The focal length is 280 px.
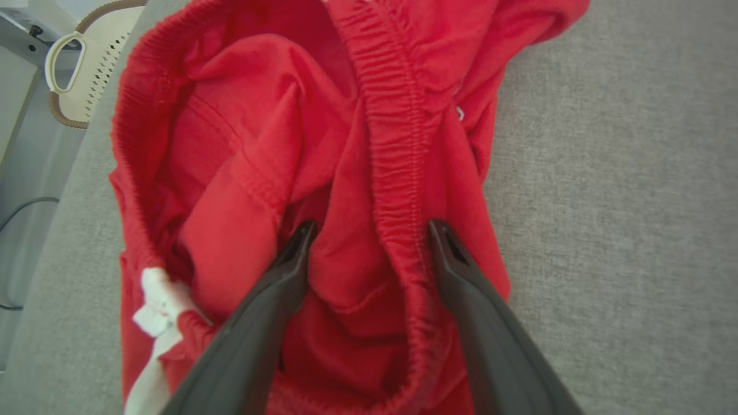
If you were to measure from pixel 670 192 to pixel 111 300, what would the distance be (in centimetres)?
23.0

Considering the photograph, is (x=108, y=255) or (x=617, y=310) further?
(x=108, y=255)

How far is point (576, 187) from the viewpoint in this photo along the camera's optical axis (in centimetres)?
10.0

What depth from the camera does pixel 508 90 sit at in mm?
114

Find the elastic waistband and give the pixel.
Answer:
(398,172)

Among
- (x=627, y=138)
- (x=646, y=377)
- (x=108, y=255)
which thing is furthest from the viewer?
(x=108, y=255)

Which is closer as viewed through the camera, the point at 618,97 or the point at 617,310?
the point at 617,310

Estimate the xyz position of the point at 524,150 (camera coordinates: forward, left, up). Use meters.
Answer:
(0.106, -0.061, 0.019)

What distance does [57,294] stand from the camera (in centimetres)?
12.3

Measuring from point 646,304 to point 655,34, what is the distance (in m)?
0.125

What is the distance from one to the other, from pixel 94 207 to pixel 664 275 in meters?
0.243

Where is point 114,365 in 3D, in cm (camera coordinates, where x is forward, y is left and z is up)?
(10.9, 10.3, -6.9)

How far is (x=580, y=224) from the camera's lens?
0.316 feet

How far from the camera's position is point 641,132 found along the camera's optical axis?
0.342 ft

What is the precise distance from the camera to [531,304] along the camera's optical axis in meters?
0.091

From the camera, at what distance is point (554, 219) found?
98mm

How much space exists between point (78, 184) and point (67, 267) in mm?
45

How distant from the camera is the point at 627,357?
8.4 centimetres
